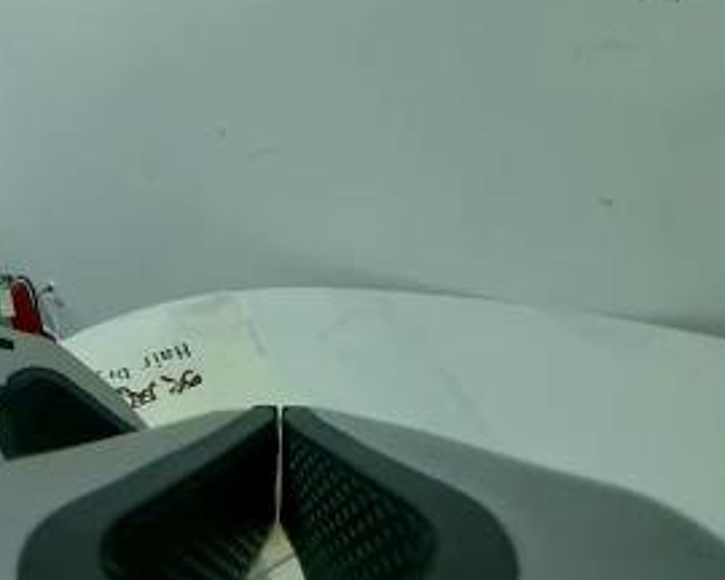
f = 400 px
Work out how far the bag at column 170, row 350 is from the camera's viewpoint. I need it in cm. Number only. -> 34.2
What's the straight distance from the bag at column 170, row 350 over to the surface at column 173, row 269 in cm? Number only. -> 51.0
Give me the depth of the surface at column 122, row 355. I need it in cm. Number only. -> 32.5
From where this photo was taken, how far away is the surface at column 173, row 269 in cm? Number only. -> 79.1
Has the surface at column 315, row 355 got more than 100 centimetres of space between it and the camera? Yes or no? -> No
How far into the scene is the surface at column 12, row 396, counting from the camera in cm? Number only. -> 14.6
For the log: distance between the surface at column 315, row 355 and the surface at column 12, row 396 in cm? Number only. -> 30.2
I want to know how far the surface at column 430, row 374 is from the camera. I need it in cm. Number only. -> 39.0
